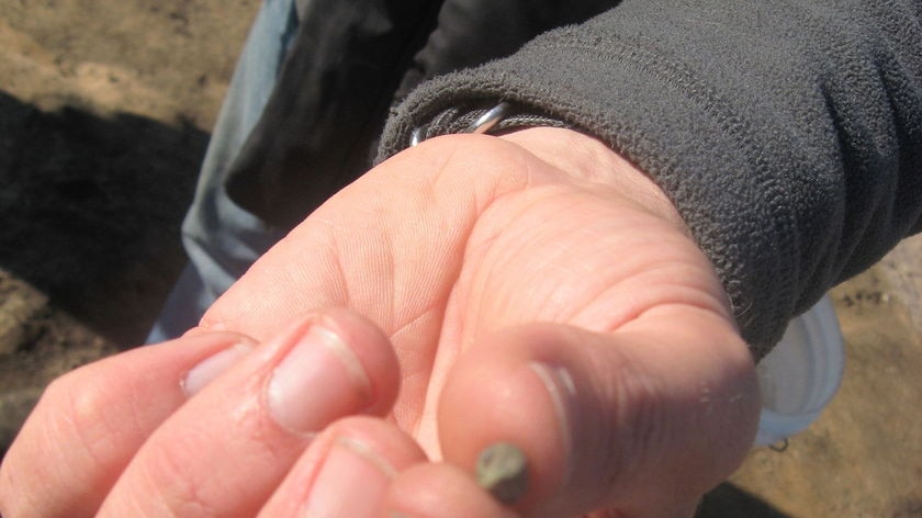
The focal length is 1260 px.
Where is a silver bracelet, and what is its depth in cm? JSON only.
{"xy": [475, 125], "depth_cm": 34.6}
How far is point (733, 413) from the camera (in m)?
0.259
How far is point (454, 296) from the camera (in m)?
0.303
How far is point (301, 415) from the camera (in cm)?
25.8
